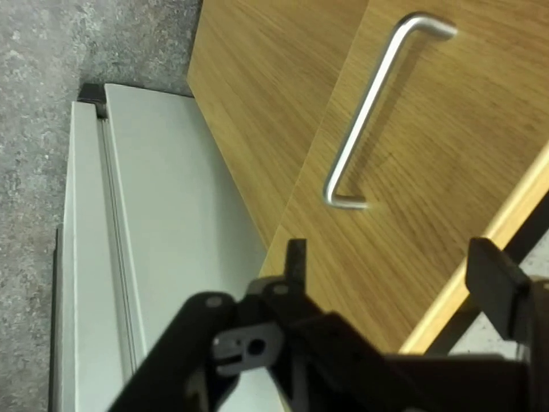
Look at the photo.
The point at (63, 60) — depth?
~84.5 cm
What is the depth value of the point at (10, 142)?
~90.7 cm
Seen from the camera, which is farther off, the point at (205, 86) or the point at (12, 83)?
the point at (12, 83)
If you measured straight from the point at (205, 86) to the point at (10, 142) with a ruler, what would you get?
~47.4 cm
Relative to the camera, is the point at (53, 115) nearer than the point at (134, 137)?
no
If I'm looking through this camera, how far away is the point at (79, 120)?
~72.7 cm
